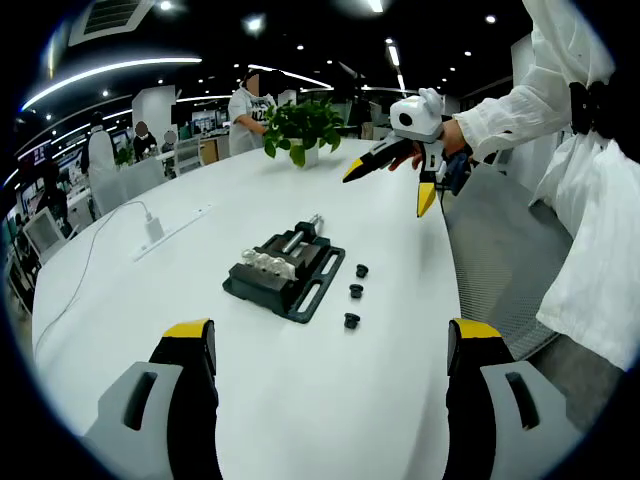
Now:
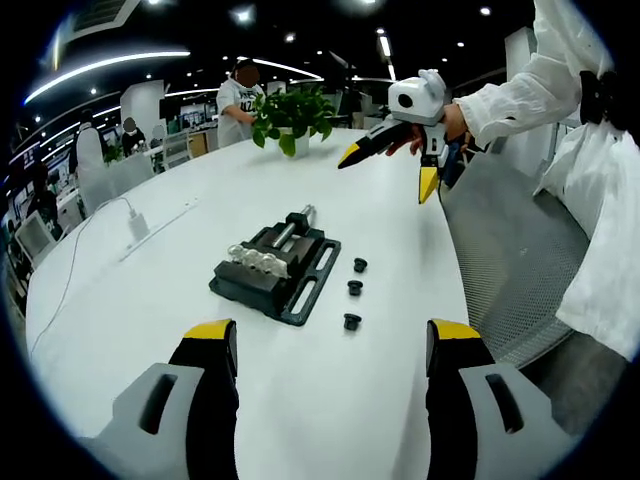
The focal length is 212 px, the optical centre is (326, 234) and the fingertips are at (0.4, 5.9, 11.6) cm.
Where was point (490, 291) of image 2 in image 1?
[486, 295]
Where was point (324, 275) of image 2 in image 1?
[328, 279]
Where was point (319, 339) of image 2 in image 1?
[322, 336]
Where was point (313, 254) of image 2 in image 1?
[319, 260]
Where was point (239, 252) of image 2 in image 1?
[252, 256]
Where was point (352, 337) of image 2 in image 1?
[352, 335]
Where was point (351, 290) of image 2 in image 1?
[352, 293]
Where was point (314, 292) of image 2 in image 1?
[319, 294]
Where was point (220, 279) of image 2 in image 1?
[234, 279]
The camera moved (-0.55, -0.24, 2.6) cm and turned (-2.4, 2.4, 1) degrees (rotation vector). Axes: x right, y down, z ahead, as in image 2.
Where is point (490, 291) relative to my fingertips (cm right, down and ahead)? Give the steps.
Same point in image 1: (486, 295)
Lens distortion: too large to triangulate
Depth ≈ 21.8 cm
Right of the camera ≈ 22.5 cm
Down from the camera ≈ 7.8 cm
From the fingertips = (right, down, depth) − fingertips = (22.5, 7.8, 21.8) − (0.4, 5.9, 11.6) = (22.1, 1.9, 10.2) cm
If I closed now, would that point be between the fingertips? no
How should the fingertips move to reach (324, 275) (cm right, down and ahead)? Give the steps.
Same point in image 1: (328, 279)
Lens distortion: small
With the camera's turn undone = (328, 279) rotated by (2.4, -2.4, -1) degrees = (320, 270)
Disparity in y = 270 − 275 = -5 px, too small to triangulate
Depth ≈ 27.0 cm
Right of the camera = (x − centre x) × depth / focal length = (324 − 326) × 27.0 / 212 = -0.3 cm
Down from the camera = (y − centre y) × depth / focal length = (275 − 234) × 27.0 / 212 = 5.2 cm
From the fingertips = (right, down, depth) − fingertips = (-0.3, 5.2, 27.0) − (0.4, 5.9, 11.6) = (-0.7, -0.7, 15.4) cm
If I closed now, would that point be between the fingertips? no
